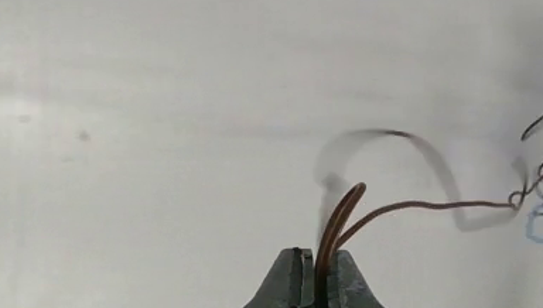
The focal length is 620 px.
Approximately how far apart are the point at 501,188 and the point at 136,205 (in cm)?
44.9

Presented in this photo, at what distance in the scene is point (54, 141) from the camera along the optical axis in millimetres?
294

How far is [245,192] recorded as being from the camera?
0.383 metres

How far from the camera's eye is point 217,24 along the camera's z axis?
1.138 ft

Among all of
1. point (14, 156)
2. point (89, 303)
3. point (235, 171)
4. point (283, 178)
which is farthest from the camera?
point (283, 178)

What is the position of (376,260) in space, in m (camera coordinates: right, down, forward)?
(0.087, 0.089, 0.501)

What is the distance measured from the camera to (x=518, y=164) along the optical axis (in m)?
0.667

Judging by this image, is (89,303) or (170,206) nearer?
(89,303)

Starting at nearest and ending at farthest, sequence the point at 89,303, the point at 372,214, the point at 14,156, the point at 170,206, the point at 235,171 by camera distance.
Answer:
the point at 14,156 → the point at 89,303 → the point at 170,206 → the point at 235,171 → the point at 372,214

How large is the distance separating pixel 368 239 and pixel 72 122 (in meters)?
0.267

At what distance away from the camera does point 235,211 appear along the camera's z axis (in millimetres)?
379

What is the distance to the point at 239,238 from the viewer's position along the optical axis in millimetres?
385

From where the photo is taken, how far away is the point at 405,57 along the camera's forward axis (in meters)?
0.481

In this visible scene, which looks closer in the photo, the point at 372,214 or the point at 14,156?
the point at 14,156

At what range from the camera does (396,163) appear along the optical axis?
49.6cm

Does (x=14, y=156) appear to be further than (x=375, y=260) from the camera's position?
No

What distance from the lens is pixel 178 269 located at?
14.05 inches

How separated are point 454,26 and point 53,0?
35.3 cm

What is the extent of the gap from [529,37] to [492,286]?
27.9cm

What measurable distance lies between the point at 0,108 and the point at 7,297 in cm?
8.8

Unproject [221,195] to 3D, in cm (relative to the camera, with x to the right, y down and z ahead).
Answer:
(-3.0, 2.5, 37.0)

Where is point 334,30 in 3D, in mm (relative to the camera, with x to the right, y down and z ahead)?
(42, -83, 416)

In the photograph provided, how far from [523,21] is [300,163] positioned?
349mm
